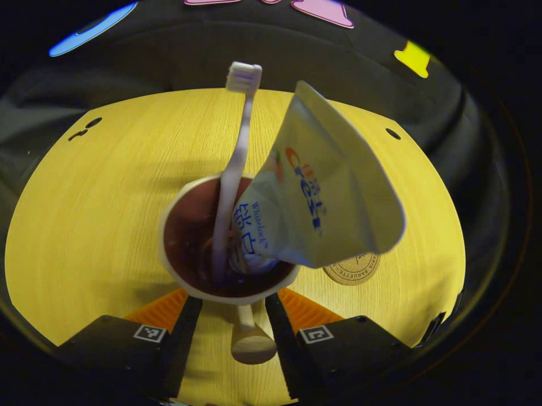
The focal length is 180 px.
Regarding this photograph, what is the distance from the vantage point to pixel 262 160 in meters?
0.252

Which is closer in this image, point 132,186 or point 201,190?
point 201,190

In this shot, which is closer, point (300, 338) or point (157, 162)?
point (300, 338)

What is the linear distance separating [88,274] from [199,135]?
28.6 centimetres

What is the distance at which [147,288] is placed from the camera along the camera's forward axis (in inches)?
5.18

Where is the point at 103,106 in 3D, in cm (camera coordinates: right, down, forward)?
(-50.4, -37.0, 30.3)

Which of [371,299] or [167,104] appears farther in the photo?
[167,104]

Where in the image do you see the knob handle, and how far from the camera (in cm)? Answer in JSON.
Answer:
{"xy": [252, 344], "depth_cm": 6.7}

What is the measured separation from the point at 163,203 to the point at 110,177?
0.119 m

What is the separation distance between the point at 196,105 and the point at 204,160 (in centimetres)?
20.1

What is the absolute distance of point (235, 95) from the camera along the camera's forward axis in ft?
1.170

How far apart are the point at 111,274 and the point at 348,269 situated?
0.270m

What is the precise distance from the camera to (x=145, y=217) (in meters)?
0.171

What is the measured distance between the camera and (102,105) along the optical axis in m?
0.296

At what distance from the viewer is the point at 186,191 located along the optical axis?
0.088 meters

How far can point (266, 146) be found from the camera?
26.9 cm

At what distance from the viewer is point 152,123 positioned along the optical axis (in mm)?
265

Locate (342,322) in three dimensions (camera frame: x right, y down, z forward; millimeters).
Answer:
(43, 70, 71)
